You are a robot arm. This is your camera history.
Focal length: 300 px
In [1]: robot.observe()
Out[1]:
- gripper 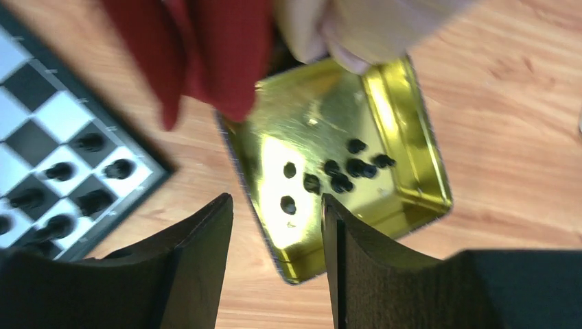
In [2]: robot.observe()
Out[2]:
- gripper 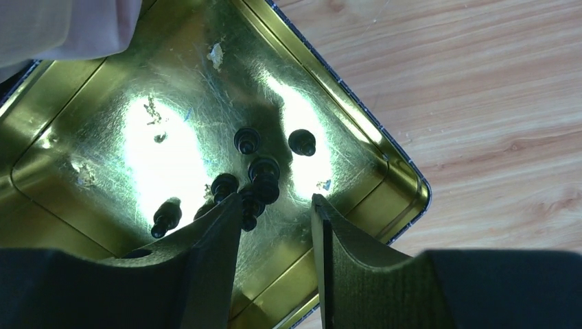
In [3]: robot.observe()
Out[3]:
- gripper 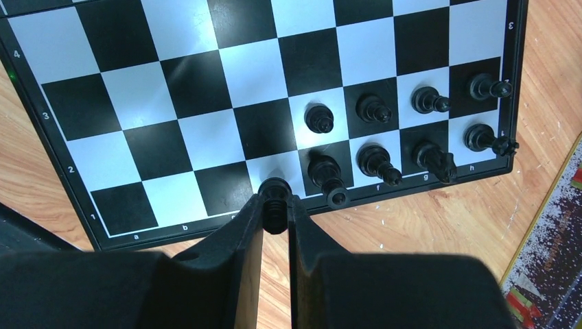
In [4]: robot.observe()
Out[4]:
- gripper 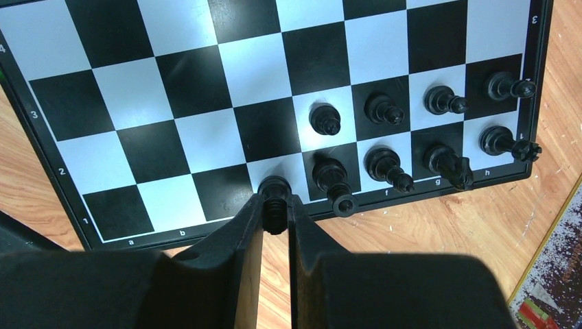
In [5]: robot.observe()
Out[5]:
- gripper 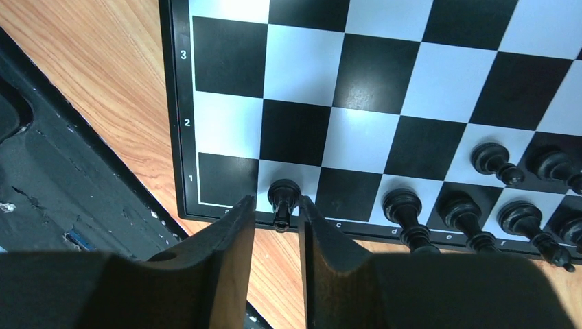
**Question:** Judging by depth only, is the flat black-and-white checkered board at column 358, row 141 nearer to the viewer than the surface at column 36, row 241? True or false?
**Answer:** True

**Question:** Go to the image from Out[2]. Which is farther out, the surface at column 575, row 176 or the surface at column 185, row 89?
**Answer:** surface at column 575, row 176

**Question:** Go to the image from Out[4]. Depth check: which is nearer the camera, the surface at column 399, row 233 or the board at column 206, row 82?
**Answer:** board at column 206, row 82

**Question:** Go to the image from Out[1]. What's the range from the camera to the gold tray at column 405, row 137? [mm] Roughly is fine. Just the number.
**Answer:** 307

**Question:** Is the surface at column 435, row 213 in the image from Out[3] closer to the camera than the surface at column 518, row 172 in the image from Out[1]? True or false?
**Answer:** True

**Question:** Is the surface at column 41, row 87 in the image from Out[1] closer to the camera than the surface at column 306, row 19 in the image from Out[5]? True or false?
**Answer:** False

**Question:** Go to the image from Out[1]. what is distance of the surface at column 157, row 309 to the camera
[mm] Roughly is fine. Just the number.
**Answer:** 62

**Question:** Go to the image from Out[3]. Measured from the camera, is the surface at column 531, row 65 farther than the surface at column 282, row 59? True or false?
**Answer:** True

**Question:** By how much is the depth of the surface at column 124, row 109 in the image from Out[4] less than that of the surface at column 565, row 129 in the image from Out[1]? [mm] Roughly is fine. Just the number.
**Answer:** 198

